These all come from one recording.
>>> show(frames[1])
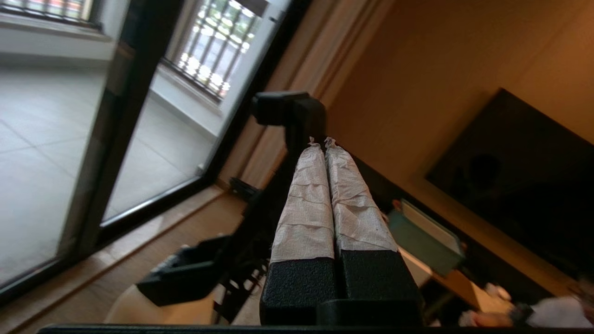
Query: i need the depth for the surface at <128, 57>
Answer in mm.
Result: 853 mm
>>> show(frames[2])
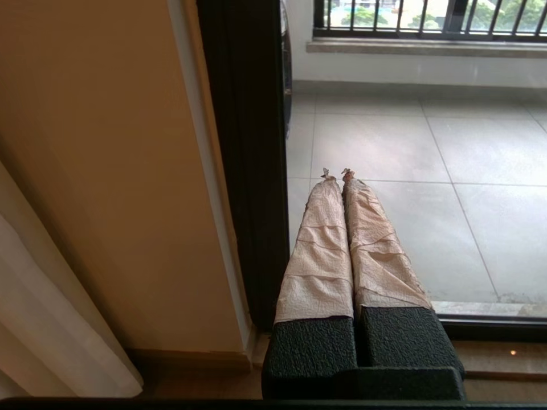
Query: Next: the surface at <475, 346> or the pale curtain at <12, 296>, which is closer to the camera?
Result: the pale curtain at <12, 296>
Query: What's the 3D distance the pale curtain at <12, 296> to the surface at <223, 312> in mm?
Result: 363 mm
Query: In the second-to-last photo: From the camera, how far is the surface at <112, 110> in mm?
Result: 930 mm
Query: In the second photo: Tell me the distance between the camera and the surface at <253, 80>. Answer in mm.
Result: 513 mm
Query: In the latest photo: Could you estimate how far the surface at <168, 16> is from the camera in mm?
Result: 372 mm
